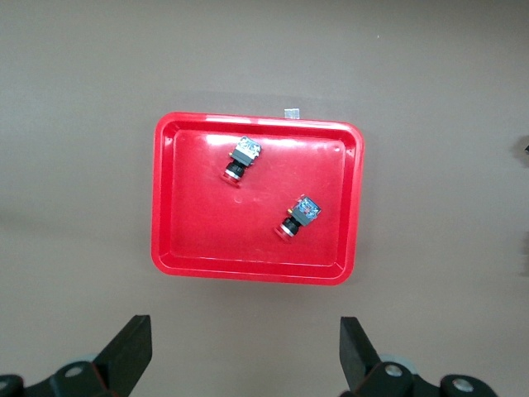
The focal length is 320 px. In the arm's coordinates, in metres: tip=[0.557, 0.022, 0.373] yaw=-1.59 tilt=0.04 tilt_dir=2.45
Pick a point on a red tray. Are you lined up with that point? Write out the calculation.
Red tray: pixel (213, 227)
Going straight down, the gripper lands at: (266, 212)
Gap right in the picture: about -0.091 m
Gap up in the picture: about -0.024 m
Picture right, in the arm's axes = (cos(yaw), sin(yaw)) = (cos(-1.59), sin(-1.59)) = (-0.019, -1.000)
Picture up, in the arm's axes = (-sin(yaw), cos(yaw)) = (1.000, -0.019)
Move = gap right * picture right + gap up * picture up = -0.091 * (-0.019, -1.000) + (-0.024) * (1.000, -0.019) = (-0.022, 0.091) m
Goal = tip + move = (0.557, 0.022) + (-0.022, 0.091) = (0.535, 0.113) m
Length of the move = sqrt((-0.022)^2 + 0.091^2) = 0.094 m
Lined up (within 0.02 m)? 0.094 >= 0.02, so no
